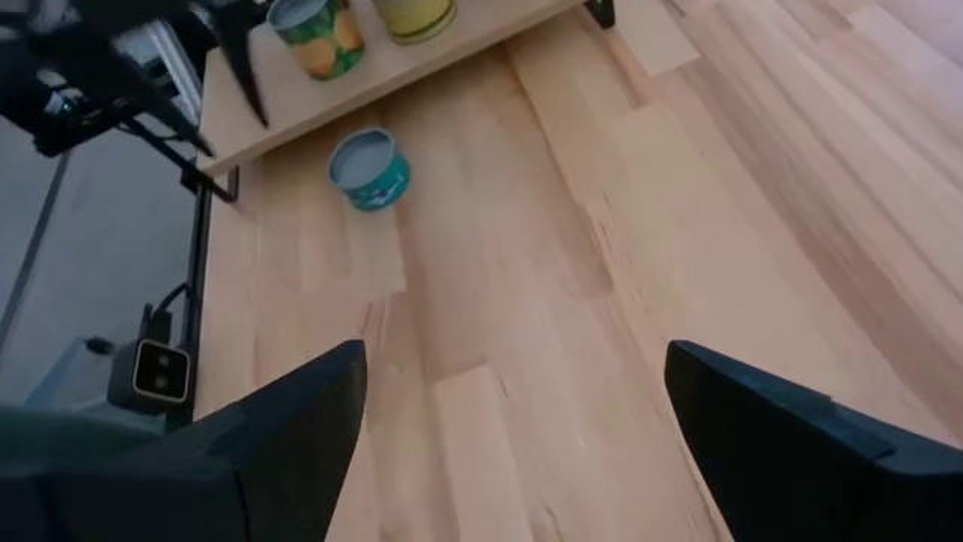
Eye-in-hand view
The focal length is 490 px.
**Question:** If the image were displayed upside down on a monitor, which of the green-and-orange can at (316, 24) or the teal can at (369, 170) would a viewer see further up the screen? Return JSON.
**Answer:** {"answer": "the teal can"}

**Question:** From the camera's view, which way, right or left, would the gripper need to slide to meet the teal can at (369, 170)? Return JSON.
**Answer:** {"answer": "left"}

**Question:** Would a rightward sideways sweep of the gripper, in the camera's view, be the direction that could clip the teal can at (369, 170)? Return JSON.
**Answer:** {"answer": "no"}

